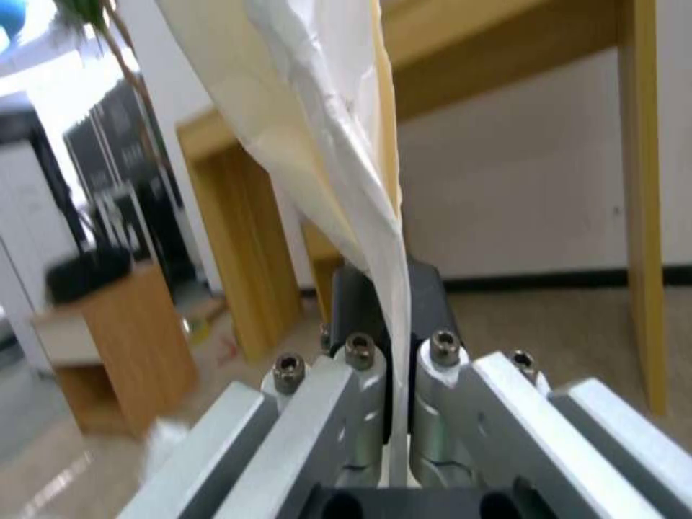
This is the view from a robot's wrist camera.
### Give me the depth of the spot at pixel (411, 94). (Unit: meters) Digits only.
1.23

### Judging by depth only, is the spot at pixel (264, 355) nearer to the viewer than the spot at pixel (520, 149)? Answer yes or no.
no

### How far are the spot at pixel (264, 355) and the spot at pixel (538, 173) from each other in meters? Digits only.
1.20

